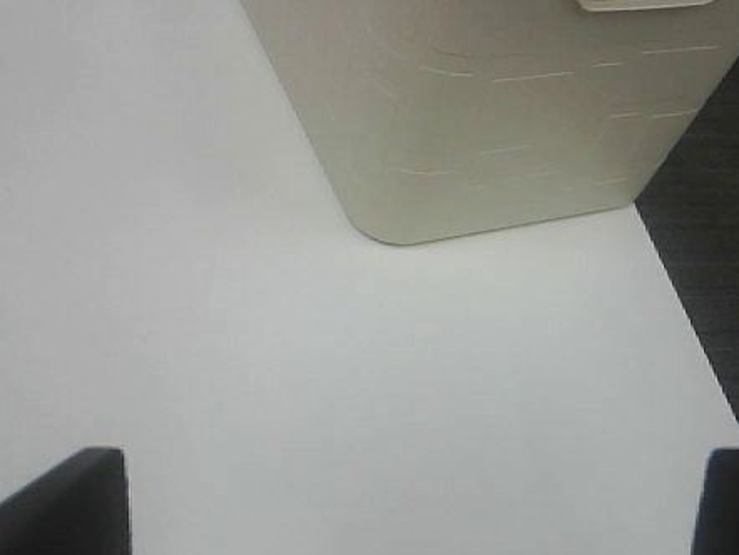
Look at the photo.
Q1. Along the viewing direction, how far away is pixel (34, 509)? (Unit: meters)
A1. 0.098 m

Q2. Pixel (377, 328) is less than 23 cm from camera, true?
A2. no

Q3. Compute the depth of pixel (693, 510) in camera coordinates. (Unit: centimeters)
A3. 40.2 cm

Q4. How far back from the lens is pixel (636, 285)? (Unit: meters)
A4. 0.492 m

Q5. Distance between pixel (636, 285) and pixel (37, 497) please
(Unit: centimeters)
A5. 43.9 cm

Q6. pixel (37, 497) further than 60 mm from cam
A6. yes

